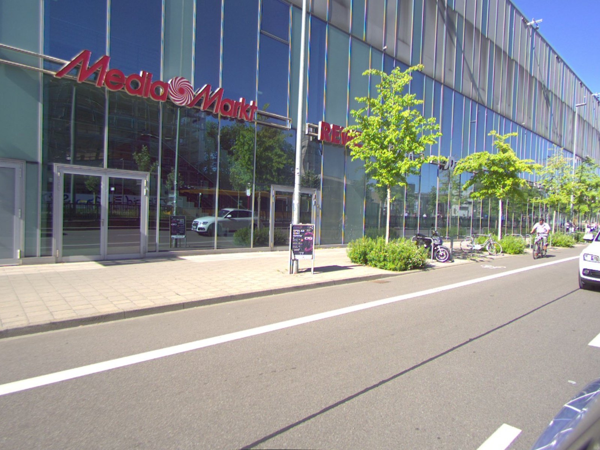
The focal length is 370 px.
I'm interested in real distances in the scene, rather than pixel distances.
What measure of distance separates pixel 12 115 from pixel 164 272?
16.4ft

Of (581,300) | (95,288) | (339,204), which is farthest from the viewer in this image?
(339,204)

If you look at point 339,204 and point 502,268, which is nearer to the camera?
point 502,268

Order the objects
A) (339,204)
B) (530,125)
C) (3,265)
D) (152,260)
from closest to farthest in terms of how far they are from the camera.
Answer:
(3,265) < (152,260) < (339,204) < (530,125)

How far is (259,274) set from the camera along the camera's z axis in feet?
29.9

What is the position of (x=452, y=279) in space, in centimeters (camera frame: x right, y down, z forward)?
(404, 138, 1016)

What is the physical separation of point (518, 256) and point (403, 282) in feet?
33.4

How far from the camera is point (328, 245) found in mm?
15984

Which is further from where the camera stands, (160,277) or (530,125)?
(530,125)

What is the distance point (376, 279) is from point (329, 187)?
6696 mm

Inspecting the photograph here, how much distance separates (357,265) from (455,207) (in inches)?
690

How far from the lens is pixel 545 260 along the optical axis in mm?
15540

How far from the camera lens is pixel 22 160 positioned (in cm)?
844

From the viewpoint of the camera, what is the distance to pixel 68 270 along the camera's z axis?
8.12 meters

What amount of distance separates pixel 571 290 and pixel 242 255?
853 centimetres

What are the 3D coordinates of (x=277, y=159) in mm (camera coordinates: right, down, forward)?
(-1038, -2887, 16897)

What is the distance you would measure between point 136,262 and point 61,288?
294cm

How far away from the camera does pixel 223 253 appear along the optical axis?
1233 centimetres

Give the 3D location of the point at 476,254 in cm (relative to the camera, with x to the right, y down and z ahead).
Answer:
(766, 121, 1677)

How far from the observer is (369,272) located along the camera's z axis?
33.5 ft

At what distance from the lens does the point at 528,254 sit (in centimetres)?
1794

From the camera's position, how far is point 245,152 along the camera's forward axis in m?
17.2

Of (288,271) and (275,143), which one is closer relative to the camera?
(288,271)
